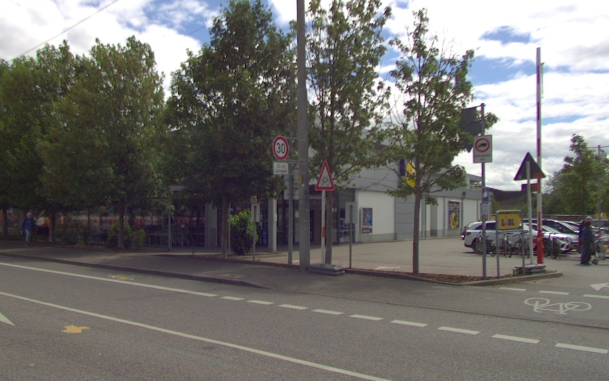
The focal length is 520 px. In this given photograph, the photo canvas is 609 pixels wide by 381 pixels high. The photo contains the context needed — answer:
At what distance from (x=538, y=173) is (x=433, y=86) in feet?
12.6

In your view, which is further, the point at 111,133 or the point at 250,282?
the point at 111,133

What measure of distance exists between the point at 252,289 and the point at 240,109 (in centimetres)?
618

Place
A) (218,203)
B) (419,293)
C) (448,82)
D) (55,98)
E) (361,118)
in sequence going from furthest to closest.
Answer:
(55,98) → (218,203) → (361,118) → (448,82) → (419,293)

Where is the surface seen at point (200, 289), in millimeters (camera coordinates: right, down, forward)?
(-2422, 2238, 11850)

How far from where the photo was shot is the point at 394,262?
23097 millimetres

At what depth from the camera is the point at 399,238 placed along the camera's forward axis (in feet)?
126

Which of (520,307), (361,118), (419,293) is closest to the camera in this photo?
(520,307)

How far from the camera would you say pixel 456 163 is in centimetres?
1245

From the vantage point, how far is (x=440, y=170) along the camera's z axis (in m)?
12.4

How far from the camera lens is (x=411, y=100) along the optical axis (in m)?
13.5

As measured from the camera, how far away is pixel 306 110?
15.9 m

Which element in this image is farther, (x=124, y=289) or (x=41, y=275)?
(x=41, y=275)

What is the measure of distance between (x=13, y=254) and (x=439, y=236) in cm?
3510

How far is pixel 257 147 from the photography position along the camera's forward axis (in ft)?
49.6

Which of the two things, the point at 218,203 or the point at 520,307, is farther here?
the point at 218,203

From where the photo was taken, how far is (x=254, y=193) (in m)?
15.8

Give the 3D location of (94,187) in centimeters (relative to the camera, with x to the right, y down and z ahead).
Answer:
(-921, -15, 2175)

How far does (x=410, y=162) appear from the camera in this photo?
542 inches

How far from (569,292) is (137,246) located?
1770cm

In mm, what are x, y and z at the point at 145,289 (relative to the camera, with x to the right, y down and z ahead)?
(-3627, 2198, 11486)

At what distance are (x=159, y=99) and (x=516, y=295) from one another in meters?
17.0

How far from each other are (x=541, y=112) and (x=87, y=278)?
44.3 ft
